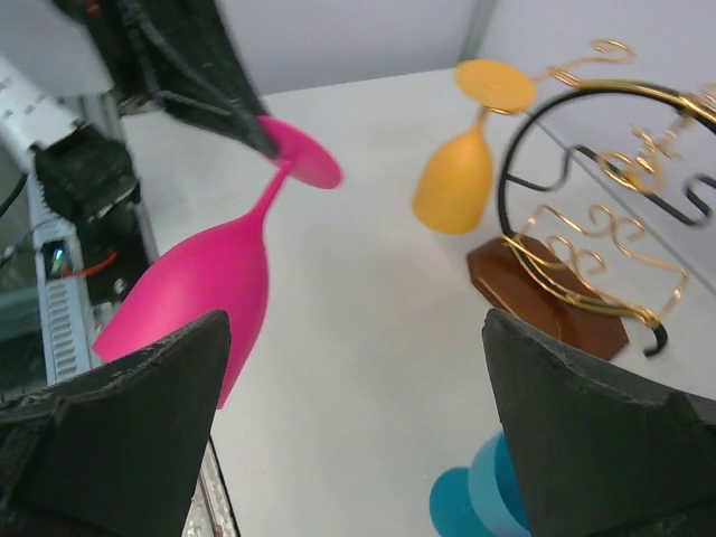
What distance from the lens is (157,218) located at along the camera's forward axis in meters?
0.573

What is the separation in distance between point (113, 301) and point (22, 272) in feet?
0.390

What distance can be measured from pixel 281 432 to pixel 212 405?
0.339m

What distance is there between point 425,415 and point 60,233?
49.2 cm

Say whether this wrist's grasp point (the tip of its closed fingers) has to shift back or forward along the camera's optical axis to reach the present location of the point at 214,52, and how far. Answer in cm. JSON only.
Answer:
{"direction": "forward", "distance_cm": 9.1}

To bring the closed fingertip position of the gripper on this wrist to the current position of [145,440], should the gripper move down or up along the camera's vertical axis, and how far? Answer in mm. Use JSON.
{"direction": "down", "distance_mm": 19}

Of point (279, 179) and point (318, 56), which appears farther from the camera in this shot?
point (318, 56)

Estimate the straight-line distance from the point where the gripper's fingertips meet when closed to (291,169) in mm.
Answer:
171

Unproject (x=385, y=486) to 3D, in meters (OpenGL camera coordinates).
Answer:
(0.023, -0.213, -0.426)

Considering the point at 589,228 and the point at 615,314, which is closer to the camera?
the point at 615,314

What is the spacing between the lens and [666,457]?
6.2 cm

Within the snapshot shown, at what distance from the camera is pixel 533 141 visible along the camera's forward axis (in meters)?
0.796

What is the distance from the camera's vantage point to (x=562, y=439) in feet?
0.304

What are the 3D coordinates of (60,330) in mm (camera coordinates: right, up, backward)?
(-324, -67, -466)

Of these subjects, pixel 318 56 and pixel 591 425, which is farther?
pixel 318 56

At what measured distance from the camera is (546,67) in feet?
2.668

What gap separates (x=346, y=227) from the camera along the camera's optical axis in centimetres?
61.1

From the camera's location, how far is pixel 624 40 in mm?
673

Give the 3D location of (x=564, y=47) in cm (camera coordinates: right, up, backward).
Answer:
(36.0, 39.2, -76.8)

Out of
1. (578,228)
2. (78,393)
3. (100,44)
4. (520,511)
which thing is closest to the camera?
(78,393)

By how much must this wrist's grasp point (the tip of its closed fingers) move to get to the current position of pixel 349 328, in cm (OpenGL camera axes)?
(-1.2, -5.4, -37.0)

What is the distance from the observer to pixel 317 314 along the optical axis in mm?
525

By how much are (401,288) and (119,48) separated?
40.5cm

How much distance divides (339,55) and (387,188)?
1.150ft

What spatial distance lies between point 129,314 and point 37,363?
0.315 metres

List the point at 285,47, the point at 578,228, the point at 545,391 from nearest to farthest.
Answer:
the point at 545,391 → the point at 578,228 → the point at 285,47

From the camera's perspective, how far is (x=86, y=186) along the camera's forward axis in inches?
16.82
